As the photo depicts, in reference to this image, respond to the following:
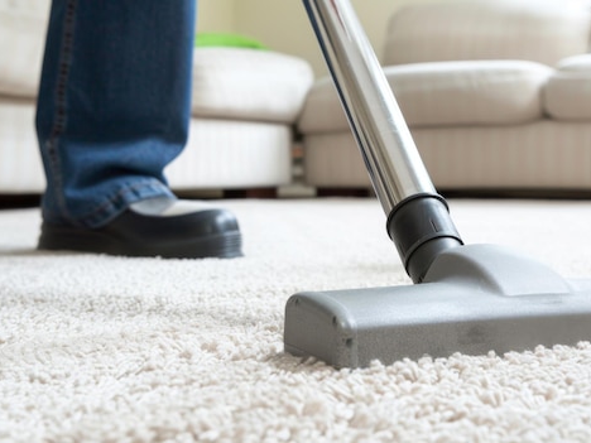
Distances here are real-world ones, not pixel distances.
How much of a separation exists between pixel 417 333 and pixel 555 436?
3.9 inches

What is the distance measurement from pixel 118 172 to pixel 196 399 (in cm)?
72

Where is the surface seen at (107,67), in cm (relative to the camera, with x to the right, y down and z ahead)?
(-21, -17, 100)

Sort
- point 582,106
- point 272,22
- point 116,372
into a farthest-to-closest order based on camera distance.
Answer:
point 272,22
point 582,106
point 116,372

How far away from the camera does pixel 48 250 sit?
3.52ft

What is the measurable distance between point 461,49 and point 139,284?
2.70 m

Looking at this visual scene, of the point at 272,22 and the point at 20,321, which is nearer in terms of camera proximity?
the point at 20,321

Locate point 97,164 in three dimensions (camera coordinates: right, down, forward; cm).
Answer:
(-23, -7, 102)

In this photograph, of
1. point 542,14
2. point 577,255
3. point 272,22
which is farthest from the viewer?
point 272,22

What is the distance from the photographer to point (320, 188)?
312 cm

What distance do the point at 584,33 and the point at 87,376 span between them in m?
3.04

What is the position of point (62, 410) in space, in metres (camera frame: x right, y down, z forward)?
(-0.09, 0.07, 0.34)

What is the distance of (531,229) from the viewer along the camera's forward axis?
1.44 metres

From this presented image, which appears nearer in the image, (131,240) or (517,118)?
(131,240)

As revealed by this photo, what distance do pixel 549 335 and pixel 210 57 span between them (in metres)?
2.39

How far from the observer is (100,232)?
1022 millimetres

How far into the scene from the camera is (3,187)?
6.82ft

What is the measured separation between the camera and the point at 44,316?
573 mm

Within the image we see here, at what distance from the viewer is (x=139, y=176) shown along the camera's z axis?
1044mm

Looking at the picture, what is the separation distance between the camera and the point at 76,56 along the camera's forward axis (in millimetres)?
1001

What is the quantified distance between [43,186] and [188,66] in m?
1.27

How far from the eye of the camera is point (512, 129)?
2609 mm
